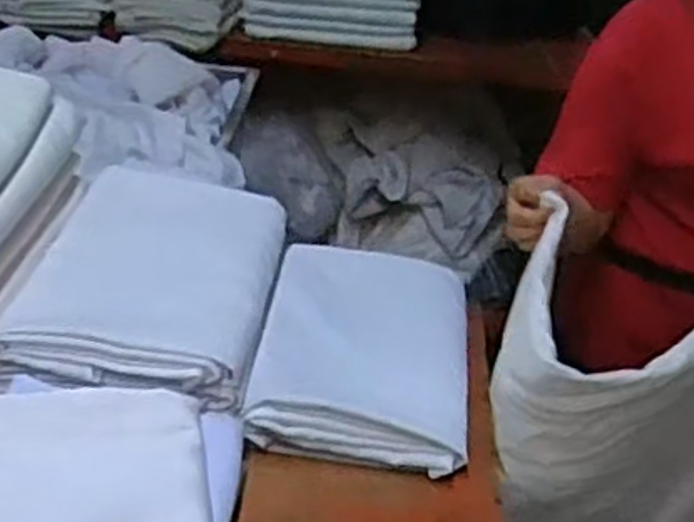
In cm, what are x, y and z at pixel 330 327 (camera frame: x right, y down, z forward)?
(-2.0, 7.8, 118.6)

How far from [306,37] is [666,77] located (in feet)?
4.450

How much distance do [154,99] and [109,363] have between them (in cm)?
106.8

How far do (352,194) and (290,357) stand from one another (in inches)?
69.20

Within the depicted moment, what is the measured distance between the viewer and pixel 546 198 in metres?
1.083

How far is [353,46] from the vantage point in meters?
2.515

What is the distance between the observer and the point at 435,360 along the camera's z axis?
1.143 metres

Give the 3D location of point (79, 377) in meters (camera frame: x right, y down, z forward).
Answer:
(-0.266, 0.116, 0.988)

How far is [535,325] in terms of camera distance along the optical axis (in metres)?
0.987

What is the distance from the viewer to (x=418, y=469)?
3.332ft

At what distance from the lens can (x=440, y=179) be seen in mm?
2860

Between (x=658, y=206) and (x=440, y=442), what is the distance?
0.517 meters

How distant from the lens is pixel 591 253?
1433 millimetres

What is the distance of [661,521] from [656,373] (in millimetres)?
404

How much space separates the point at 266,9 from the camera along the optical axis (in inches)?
96.71

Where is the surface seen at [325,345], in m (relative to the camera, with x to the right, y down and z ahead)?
(-0.026, 0.097, 1.150)

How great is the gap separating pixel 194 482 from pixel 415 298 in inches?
18.32

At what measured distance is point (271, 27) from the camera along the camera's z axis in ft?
8.124
